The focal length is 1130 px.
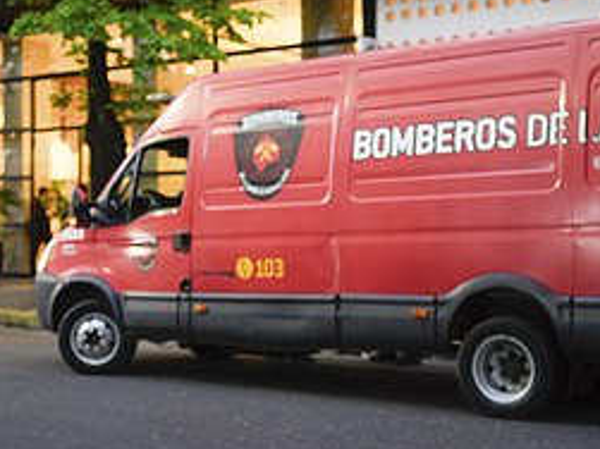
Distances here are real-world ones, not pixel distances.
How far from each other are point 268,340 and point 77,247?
2269mm

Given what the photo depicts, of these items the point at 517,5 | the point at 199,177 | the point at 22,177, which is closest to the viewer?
the point at 199,177

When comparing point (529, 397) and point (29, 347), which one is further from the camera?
point (29, 347)

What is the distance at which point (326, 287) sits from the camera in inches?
349

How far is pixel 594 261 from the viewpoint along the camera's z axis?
755 cm

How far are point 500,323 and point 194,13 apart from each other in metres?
8.72

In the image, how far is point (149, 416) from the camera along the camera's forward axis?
805 centimetres

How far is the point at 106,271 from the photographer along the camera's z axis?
33.4 feet

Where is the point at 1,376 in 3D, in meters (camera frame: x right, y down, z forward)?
(-2.66, 1.35, 10.17)

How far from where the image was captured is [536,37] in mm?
7925

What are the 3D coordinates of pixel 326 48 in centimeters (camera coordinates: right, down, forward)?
(43, -287, 1846)

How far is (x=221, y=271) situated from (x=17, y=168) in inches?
597

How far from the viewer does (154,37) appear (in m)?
14.4

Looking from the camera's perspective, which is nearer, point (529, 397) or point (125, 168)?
point (529, 397)

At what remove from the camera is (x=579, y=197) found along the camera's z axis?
7616 mm

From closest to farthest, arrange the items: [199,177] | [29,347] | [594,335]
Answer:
1. [594,335]
2. [199,177]
3. [29,347]

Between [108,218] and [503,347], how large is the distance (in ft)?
13.1

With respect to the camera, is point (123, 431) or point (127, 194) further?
point (127, 194)

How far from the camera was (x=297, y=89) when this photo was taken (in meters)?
9.12

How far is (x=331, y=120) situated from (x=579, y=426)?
3.02 meters

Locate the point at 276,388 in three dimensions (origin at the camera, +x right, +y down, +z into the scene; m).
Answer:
(-0.20, 1.37, 9.46)

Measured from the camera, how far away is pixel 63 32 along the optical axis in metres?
14.4

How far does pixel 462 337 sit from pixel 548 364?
0.76 meters
